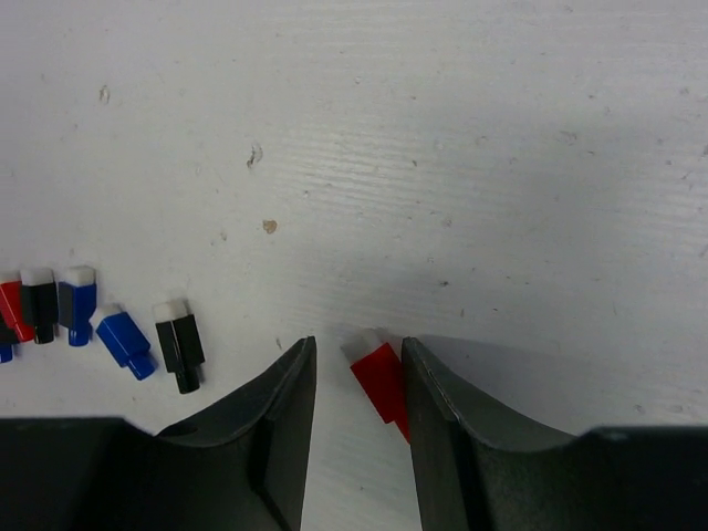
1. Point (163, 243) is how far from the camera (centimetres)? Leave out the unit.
19.5
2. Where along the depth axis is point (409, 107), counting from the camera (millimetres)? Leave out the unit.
139
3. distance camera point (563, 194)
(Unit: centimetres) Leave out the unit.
12.5
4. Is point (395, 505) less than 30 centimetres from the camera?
yep
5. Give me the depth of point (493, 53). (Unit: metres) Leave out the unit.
0.126
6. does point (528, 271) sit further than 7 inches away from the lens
nope
